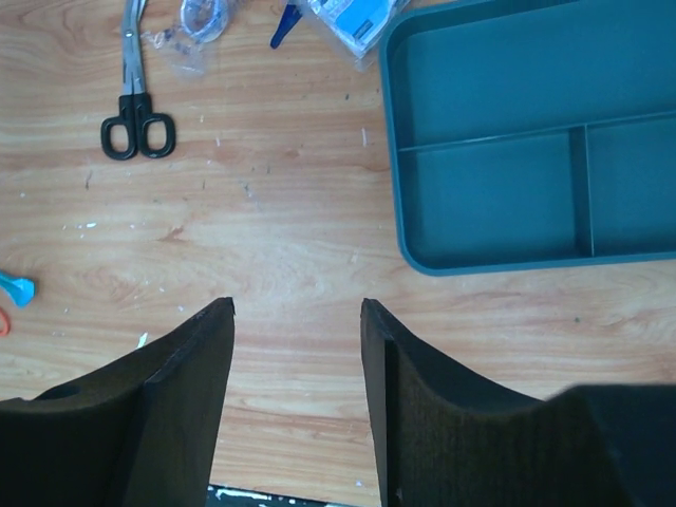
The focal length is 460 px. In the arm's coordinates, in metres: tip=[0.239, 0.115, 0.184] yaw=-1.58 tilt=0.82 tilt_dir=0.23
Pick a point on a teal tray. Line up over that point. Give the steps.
Teal tray: pixel (577, 108)
Spot straight below the gripper: (367, 261)
Gap right in the image ≈ 0.125 m
Gap up in the image ≈ 0.095 m
Image right, in the arm's axes = (cos(yaw), sin(yaw)) = (cos(-1.58), sin(-1.58)) = (-0.009, -1.000)
Image up, in the arm's axes = (-sin(yaw), cos(yaw)) = (1.000, -0.009)
Move = gap right · image right + gap up · image up = 0.125 · (-0.009, -1.000) + 0.095 · (1.000, -0.009) = (0.094, -0.126) m
Goal = tip + move = (0.239, 0.115) + (0.094, -0.126) = (0.333, -0.011) m
Distance to move = √(0.094² + (-0.126)²) = 0.157 m
Already lined up (within 0.02 m)? 0.157 ≥ 0.02, so no
